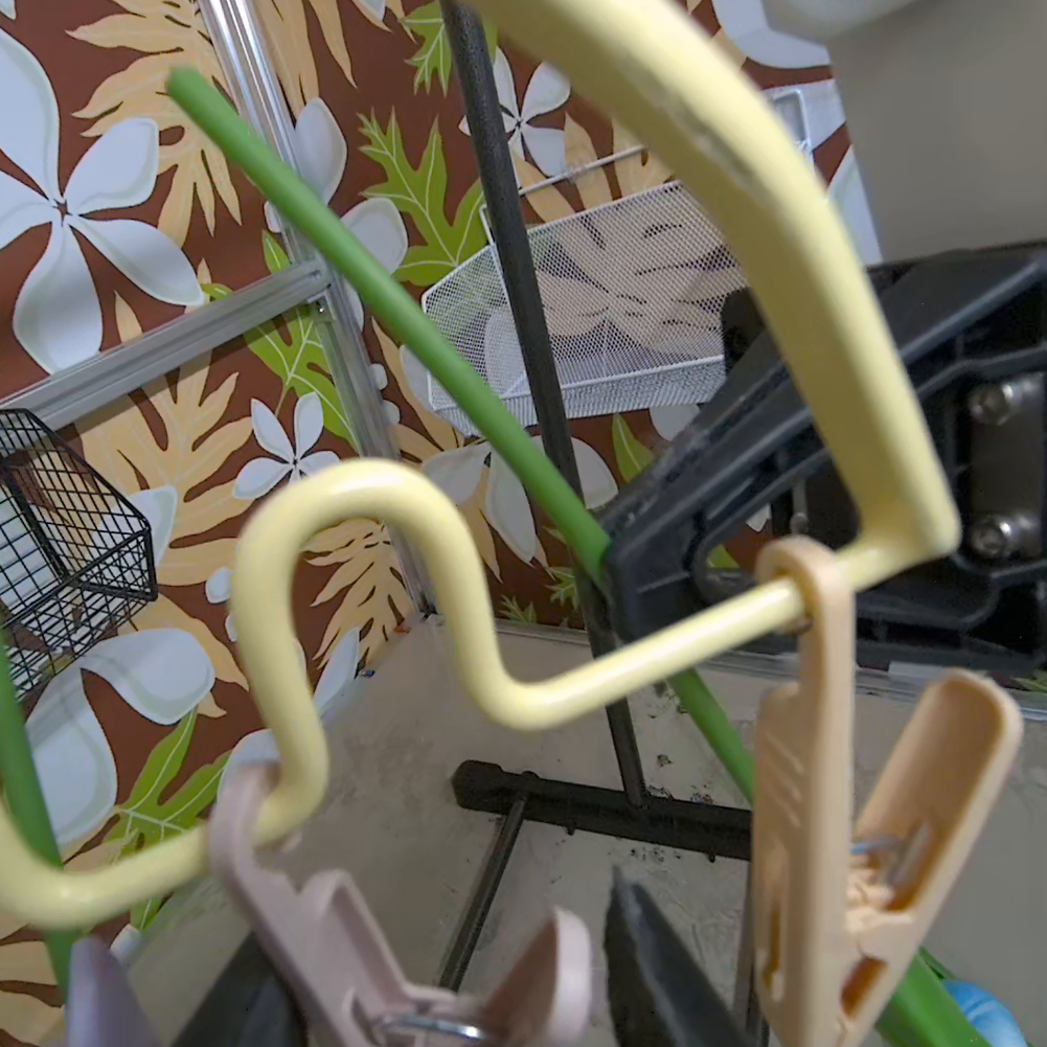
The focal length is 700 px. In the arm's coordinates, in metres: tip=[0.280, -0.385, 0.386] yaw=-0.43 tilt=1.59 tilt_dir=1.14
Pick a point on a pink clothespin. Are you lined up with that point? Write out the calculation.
Pink clothespin: at (403, 986)
Spot straight below the gripper: (467, 925)
Offset right in the image ≈ -0.008 m
Offset up in the image ≈ -0.007 m
Image right, in the arm's axes = (cos(yaw), sin(yaw)) = (cos(-0.43), sin(-0.43)) = (0.909, -0.417)
Image up, in the arm's axes = (-sin(yaw), cos(yaw)) = (0.417, 0.909)
Move = offset right × image right + offset up × image up = -0.008 × (0.909, -0.417) + (-0.007) × (0.417, 0.909) = (-0.010, -0.003) m
Target = tip + move = (0.280, -0.385) + (-0.010, -0.003) = (0.270, -0.388) m
Length of the move = √((-0.010)² + (-0.003)²) = 0.010 m
Lined up (within 0.02 m)? 0.010 < 0.02, so yes
